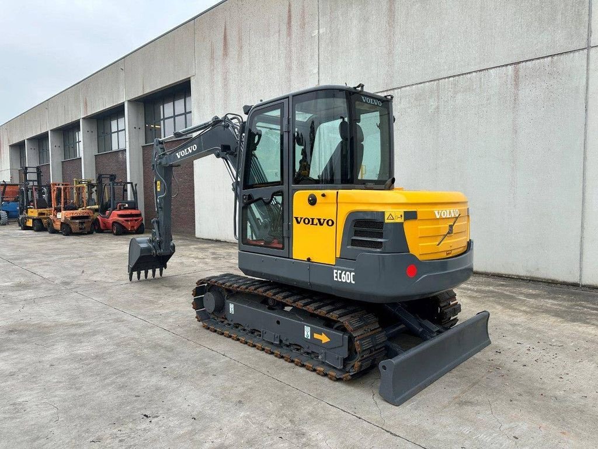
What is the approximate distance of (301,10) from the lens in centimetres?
1240

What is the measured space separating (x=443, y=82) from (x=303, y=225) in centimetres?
695

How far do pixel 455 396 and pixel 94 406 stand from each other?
318 cm

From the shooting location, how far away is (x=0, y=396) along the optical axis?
147 inches

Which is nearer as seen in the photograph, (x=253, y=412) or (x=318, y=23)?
(x=253, y=412)

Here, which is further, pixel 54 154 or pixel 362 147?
pixel 54 154

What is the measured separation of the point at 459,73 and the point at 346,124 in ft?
21.2

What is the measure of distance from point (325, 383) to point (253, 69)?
40.5ft

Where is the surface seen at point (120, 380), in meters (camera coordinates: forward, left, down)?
(4.04, 1.76, 1.53)

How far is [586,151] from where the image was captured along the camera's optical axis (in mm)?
7559

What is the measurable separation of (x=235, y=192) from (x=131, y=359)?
2.32m

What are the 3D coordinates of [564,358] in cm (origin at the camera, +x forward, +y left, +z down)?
(455, -294, 148)

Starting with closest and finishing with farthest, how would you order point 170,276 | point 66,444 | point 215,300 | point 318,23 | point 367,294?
1. point 66,444
2. point 367,294
3. point 215,300
4. point 170,276
5. point 318,23

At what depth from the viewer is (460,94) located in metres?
9.14

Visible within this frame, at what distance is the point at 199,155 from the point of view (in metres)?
6.50

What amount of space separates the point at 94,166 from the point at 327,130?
2531cm

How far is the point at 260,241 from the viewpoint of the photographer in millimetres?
4773

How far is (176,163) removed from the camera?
289 inches

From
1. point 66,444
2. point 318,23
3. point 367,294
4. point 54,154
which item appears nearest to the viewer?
point 66,444

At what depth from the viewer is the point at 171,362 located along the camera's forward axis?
4.45 meters

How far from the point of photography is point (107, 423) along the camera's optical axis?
3.28 meters

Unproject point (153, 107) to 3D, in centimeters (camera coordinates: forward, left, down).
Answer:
(2028, 719, -575)

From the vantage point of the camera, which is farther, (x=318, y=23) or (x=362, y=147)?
(x=318, y=23)
